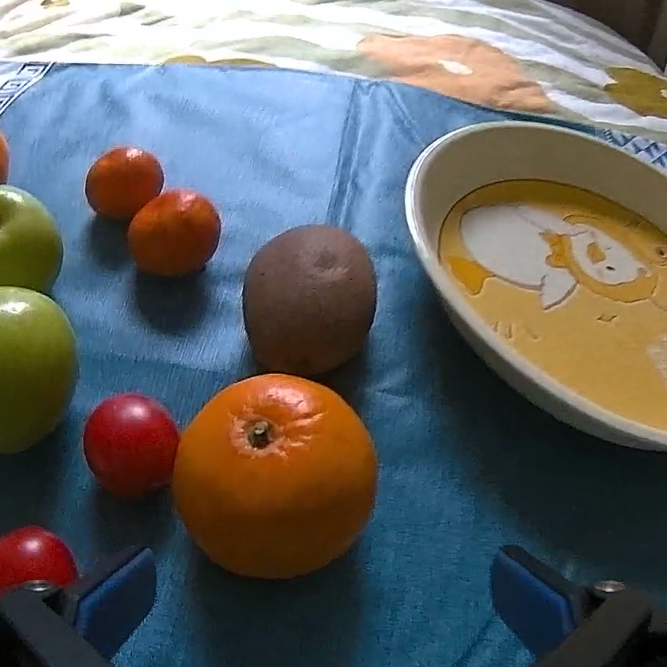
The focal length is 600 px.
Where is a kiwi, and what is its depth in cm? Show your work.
Position in the image: (309, 297)
Endpoints: (241, 302), (377, 302)
Span in pixels = 377 − 241 = 136 px
Actual span ≈ 4.9 cm
Depth = focal length × actual span ÷ span in pixels = 600 × 4.9 ÷ 136 = 21.6 cm
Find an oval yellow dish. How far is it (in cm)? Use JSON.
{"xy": [600, 281], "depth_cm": 26.3}
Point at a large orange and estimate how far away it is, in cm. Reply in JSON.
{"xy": [276, 473], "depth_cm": 15.2}
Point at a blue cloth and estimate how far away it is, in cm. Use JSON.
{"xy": [472, 561], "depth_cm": 18.9}
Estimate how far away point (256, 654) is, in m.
0.168
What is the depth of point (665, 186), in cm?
28.1
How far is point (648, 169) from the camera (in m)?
0.282
